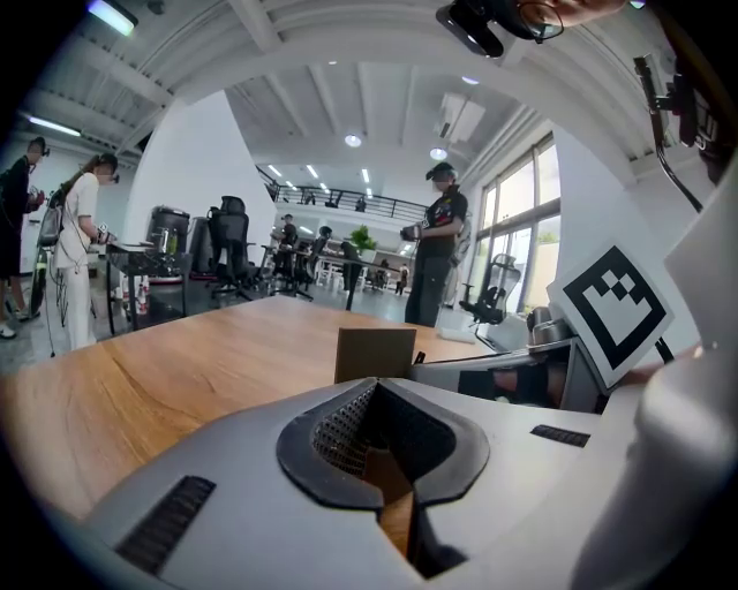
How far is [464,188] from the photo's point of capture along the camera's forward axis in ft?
17.650

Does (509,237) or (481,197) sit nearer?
(509,237)

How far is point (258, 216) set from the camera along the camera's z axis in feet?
12.699

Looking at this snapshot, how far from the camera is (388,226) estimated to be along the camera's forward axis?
19.469 feet

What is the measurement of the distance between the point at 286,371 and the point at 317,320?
306 mm

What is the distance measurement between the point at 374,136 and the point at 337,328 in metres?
6.962

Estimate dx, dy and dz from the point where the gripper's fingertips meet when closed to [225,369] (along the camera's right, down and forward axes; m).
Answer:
(-0.265, 0.080, 0.127)

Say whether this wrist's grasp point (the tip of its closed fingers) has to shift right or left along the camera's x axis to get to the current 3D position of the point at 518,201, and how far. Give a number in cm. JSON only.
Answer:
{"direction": "right", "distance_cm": 348.5}

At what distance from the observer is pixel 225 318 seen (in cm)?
41.5

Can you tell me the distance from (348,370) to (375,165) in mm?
7097

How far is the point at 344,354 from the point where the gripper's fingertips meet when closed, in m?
0.045

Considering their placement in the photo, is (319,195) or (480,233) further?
(319,195)

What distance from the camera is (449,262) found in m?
1.347

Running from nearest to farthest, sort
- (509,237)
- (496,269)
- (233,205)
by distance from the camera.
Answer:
(233,205), (496,269), (509,237)

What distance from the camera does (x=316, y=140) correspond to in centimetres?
498.9

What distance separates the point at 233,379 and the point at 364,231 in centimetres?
121.7

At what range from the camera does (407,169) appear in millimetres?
5409

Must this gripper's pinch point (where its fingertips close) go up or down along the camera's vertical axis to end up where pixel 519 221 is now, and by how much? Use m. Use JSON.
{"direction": "up", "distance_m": 1.652}

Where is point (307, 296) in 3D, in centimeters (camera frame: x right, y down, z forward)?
(-96.3, 4.9, 248.1)

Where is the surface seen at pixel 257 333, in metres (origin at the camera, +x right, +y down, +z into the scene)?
(-0.294, 0.103, 0.393)

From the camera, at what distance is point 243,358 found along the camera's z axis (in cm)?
28.2

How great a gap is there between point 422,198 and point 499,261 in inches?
193.20

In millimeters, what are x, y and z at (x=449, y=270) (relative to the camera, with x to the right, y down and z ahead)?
(626, -190, 1351)

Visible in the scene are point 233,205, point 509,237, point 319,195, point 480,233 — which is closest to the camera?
point 233,205

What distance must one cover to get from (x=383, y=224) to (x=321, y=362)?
20.293 feet

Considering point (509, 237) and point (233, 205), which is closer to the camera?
point (233, 205)

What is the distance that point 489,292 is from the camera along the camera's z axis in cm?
187.8
